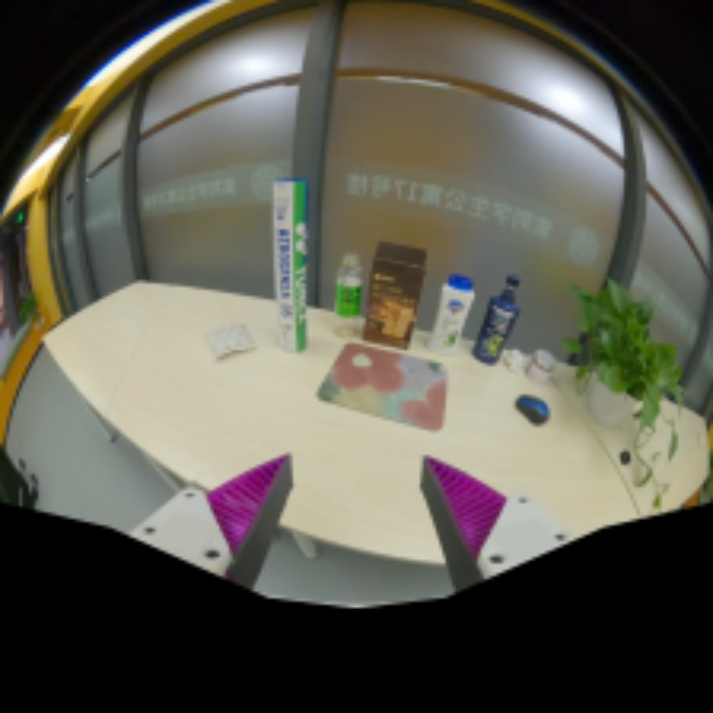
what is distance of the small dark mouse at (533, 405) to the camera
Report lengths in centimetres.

approximately 51.7 cm

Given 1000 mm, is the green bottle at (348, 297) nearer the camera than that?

yes

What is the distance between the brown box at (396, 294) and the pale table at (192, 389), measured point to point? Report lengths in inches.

approximately 19.5 in

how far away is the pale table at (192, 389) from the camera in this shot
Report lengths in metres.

approximately 0.522 m

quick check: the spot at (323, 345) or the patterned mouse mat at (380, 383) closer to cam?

the patterned mouse mat at (380, 383)

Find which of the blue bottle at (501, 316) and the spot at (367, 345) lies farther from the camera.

the spot at (367, 345)

